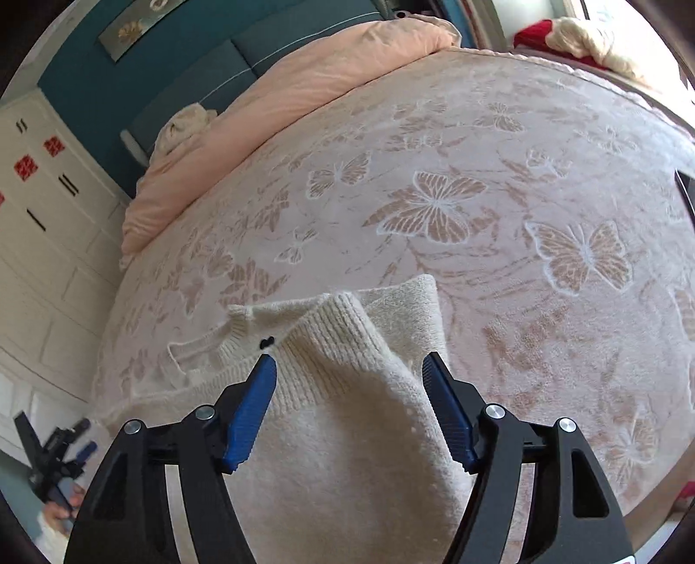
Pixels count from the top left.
Operator: Report the depth value at the spot at column 138, row 162. (Unit: meters) Tell me briefly.
Robot: Close to 1.260 meters.
Operator: Report the depth value at the spot at column 173, row 129. (Unit: meters) Tell me briefly.
Robot: Close to 1.036 meters.
Operator: Report the depth value at the spot at column 488, row 200. (Unit: meters) Tell me briefly.
Robot: Close to 0.253 meters.
